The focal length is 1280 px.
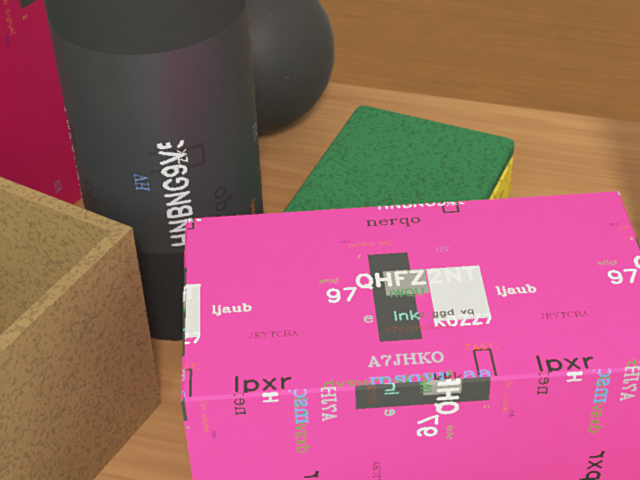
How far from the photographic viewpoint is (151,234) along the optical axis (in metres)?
0.405

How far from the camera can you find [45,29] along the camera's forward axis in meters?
0.444

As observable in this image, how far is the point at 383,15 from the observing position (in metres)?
2.008

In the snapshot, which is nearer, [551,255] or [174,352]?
[551,255]

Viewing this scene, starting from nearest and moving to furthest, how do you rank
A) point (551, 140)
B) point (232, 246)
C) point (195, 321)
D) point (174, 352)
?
point (195, 321) < point (232, 246) < point (174, 352) < point (551, 140)

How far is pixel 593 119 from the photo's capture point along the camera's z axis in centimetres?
52.6

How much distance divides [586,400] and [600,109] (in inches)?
60.01

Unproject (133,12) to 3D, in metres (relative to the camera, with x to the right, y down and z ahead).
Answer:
(-0.051, -0.063, 0.352)

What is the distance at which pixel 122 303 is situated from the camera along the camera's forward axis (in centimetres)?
37.5

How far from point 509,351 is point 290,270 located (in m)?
0.066

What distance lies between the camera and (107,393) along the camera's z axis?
0.383 m

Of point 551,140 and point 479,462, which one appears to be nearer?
point 479,462

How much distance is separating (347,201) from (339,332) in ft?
0.395

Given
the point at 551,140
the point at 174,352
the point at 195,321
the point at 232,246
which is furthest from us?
the point at 551,140

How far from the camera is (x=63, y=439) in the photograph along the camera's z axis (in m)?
0.370

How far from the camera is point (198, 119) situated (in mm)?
380

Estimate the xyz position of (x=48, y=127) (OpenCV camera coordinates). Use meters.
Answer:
(-0.099, -0.041, 0.464)

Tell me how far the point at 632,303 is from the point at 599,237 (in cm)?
2.7

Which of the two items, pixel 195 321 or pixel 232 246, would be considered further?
pixel 232 246

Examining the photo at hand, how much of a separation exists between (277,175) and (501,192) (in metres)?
0.090

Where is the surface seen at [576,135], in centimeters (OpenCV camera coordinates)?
(10.4, -4.2, 51.8)

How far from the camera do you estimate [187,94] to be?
373 millimetres

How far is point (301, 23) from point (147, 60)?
134mm
